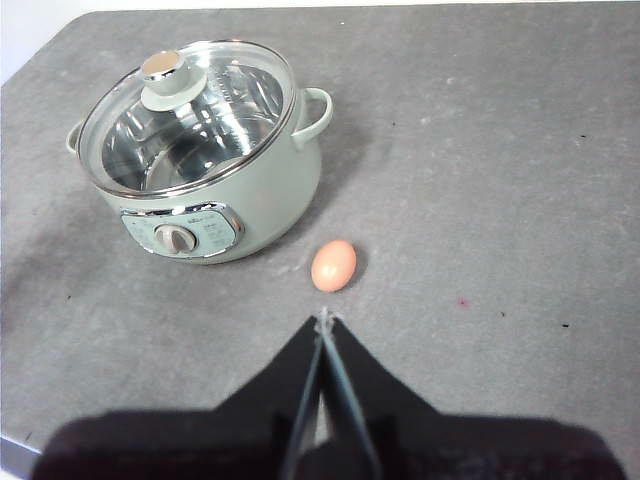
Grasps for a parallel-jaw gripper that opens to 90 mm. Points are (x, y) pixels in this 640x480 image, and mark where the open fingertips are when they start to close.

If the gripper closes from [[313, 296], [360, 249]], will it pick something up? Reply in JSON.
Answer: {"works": true}

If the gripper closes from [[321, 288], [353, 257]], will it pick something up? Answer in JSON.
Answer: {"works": false, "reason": "too_narrow"}

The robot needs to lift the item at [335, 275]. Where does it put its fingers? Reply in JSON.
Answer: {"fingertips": [[304, 283], [367, 259]]}

